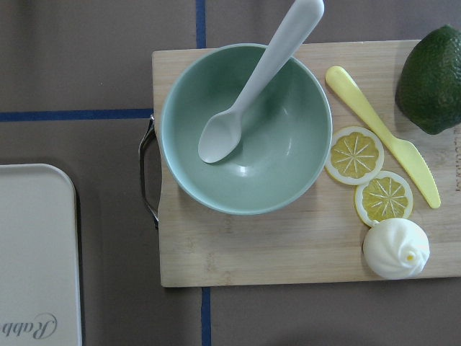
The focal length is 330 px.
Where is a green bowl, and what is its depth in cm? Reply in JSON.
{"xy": [277, 160], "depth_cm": 30.9}
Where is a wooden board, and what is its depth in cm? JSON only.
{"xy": [307, 241], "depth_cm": 34.1}
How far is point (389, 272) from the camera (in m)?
0.314
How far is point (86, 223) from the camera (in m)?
0.353
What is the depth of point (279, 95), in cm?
30.0
